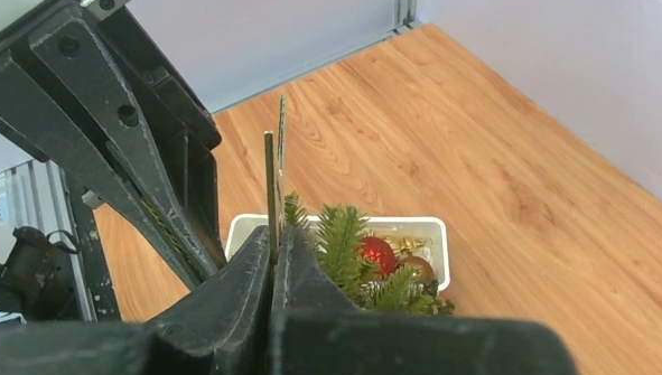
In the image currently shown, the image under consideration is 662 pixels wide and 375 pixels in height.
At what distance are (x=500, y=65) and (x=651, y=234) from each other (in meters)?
0.35

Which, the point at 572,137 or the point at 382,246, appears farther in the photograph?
the point at 572,137

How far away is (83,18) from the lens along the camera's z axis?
0.17m

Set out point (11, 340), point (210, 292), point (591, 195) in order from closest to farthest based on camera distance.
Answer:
point (11, 340), point (210, 292), point (591, 195)

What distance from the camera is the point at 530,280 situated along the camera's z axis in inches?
24.27

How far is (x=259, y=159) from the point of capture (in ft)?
2.53

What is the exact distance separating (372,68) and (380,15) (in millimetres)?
164

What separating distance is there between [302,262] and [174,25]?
30.12 inches

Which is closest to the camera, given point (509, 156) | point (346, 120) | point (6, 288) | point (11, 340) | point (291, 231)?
point (11, 340)

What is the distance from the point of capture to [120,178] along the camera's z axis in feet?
0.61

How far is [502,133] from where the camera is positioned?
76.6 cm

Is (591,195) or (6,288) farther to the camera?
(591,195)

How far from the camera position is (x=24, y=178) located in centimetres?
78.6

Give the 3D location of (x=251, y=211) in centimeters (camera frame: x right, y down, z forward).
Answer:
(-12.0, 3.5, 71.1)

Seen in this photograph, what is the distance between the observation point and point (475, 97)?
81.7 centimetres

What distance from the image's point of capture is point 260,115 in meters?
0.83

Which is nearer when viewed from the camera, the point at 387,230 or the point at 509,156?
the point at 387,230

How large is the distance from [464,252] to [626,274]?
18.9 cm

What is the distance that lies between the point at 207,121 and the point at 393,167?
52.9 cm

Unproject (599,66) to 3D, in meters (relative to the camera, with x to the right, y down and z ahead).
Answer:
(0.357, -0.162, 0.665)

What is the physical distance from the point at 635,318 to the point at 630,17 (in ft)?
1.16

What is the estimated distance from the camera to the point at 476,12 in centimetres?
83.0

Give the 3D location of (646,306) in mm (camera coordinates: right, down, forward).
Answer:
(366, 138, 588)
